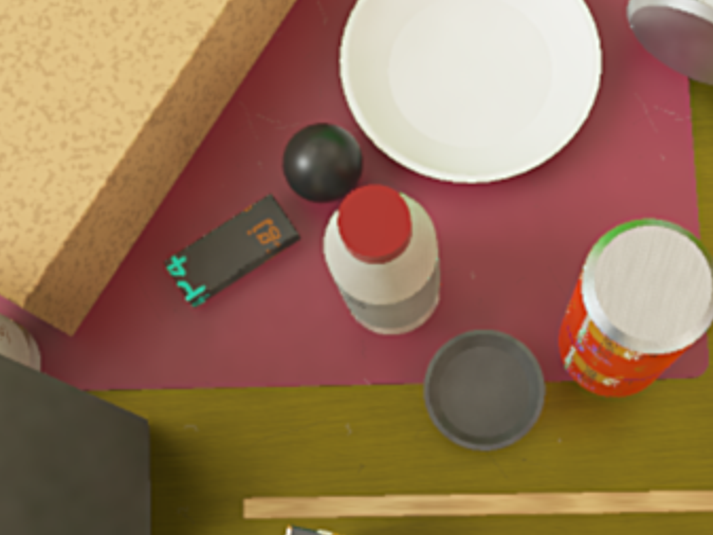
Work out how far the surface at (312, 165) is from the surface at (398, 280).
9.8 cm
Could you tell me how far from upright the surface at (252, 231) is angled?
90°
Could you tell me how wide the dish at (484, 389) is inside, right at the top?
5.3 cm
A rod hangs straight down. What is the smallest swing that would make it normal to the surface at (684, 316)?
1°
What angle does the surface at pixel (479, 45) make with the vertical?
90°
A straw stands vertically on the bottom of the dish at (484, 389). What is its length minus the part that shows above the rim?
0.9 cm
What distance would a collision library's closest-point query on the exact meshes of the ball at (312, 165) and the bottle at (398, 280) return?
2.3 cm
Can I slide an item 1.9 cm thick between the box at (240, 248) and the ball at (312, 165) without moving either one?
no
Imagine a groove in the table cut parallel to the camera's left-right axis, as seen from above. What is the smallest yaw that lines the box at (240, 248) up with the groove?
33°
